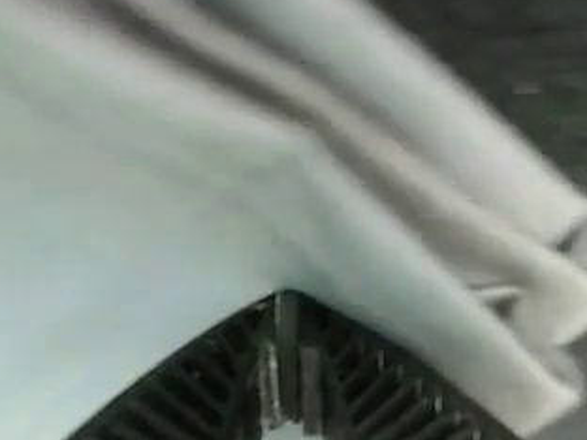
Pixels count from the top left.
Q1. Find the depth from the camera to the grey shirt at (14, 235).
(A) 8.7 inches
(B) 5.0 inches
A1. (B) 5.0 inches

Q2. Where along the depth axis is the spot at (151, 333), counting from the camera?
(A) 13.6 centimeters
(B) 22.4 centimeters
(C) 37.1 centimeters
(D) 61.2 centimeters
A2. (A) 13.6 centimeters

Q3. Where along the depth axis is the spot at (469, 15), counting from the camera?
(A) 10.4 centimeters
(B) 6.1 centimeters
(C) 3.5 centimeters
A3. (A) 10.4 centimeters

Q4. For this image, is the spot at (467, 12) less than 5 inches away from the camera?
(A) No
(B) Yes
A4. (B) Yes

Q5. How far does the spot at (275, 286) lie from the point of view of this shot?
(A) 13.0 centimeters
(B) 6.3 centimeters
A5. (A) 13.0 centimeters

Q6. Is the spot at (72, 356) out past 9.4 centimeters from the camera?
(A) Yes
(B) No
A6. (A) Yes

